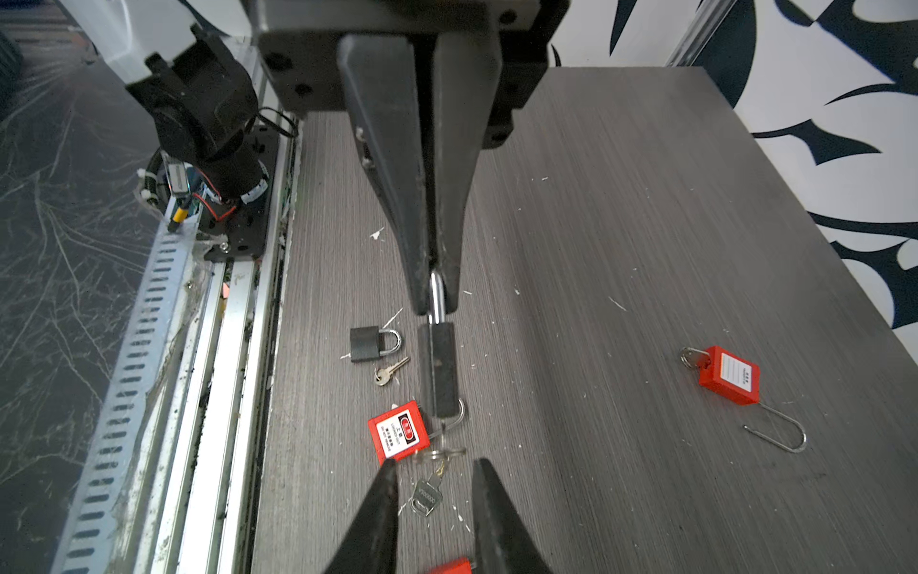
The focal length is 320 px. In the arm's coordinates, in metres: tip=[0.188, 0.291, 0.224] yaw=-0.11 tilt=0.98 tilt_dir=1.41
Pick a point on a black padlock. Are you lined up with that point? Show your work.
Black padlock: at (441, 367)
Going straight down, the gripper lands at: (417, 481)
Offset right in the picture: about 0.002 m
Offset up in the picture: about 0.027 m
Picture right, in the arm's axes = (cos(yaw), sin(yaw)) = (cos(-0.11), sin(-0.11)) = (0.994, -0.110)
Picture up, in the arm's axes = (-sin(yaw), cos(yaw)) = (0.110, 0.994)
Move = offset right * picture right + offset up * picture up = 0.002 * (0.994, -0.110) + 0.027 * (0.110, 0.994) = (0.005, 0.027) m
Goal = tip + move = (0.188, 0.291) + (0.005, 0.027) = (0.193, 0.318) m
Distance to move = sqrt(0.005^2 + 0.027^2) = 0.027 m
Lined up (within 0.02 m)? 0.027 >= 0.02, so no
